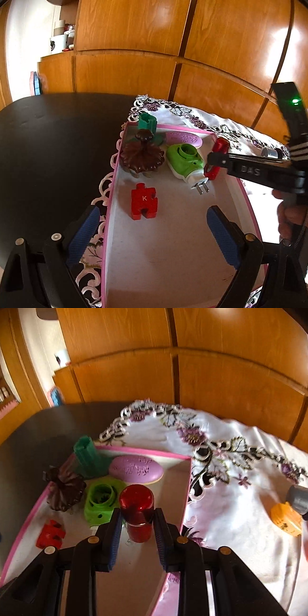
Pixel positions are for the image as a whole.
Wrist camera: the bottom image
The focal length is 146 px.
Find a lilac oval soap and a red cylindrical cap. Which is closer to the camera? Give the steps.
Lilac oval soap: at (136, 470), depth ≈ 18.6 cm
Red cylindrical cap: at (137, 509), depth ≈ 10.4 cm
Depths: 10.4 < 18.6
Closer to the camera: red cylindrical cap
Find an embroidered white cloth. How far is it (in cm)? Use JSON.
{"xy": [223, 497], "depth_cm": 16.9}
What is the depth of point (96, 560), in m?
0.065
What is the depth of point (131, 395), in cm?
42.5
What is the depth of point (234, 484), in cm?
17.6
